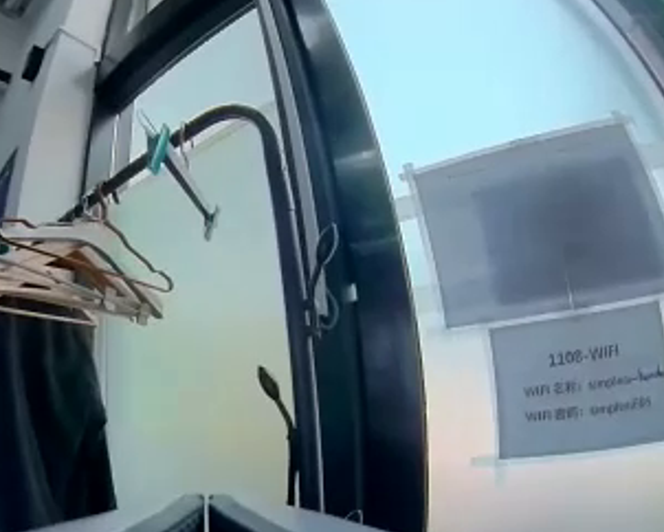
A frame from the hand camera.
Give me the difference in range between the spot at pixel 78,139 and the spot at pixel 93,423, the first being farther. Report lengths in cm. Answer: 47.1 cm.
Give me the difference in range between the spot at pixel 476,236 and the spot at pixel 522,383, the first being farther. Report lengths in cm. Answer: 9.1 cm.
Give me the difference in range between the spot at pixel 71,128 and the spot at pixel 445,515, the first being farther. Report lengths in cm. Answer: 59.1 cm.
